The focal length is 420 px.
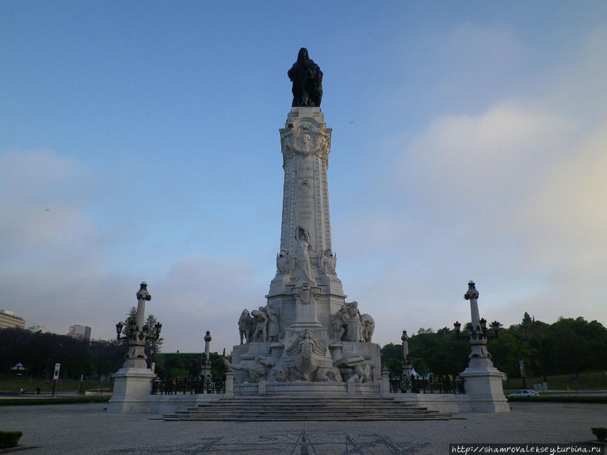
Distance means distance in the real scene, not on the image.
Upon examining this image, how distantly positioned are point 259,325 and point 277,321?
1.21 metres

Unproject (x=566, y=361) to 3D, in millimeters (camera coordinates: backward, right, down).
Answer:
(-60375, 37752, 19288)

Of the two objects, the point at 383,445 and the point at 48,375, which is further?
the point at 48,375

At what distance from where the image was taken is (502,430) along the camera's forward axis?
1145 cm

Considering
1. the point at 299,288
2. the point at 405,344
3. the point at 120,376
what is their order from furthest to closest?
1. the point at 405,344
2. the point at 299,288
3. the point at 120,376

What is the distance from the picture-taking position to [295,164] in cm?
3067

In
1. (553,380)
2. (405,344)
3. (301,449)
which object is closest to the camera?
(301,449)

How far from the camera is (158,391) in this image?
71.6 ft

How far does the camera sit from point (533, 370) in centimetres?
6725

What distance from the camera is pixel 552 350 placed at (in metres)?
61.8

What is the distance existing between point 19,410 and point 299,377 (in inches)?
538

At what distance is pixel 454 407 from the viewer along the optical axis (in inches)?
769

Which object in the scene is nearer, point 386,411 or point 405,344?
point 386,411

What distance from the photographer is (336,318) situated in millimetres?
25297

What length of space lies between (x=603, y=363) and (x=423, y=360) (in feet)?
84.6

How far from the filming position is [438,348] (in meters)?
68.1

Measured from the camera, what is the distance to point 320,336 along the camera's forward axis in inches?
933

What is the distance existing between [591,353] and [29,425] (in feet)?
224

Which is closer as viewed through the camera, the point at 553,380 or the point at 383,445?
the point at 383,445

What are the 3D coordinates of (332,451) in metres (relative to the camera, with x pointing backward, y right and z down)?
(-8.33, 0.58, 4.44)

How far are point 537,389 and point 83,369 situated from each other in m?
67.3

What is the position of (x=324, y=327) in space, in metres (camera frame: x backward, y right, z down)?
(-25.17, 1.27, 6.02)

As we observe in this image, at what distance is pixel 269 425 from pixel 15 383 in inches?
2448
